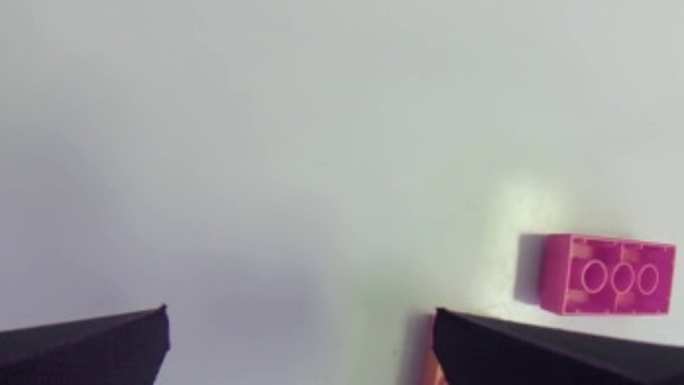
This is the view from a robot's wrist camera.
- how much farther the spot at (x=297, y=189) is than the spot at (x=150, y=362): 7.3 centimeters
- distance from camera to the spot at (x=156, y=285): 16.5 centimeters
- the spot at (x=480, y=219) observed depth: 17.5 centimeters
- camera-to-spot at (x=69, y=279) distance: 16.3 centimeters
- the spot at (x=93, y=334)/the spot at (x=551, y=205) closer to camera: The spot at (x=93, y=334)
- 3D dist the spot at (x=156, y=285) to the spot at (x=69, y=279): 4.2 centimeters
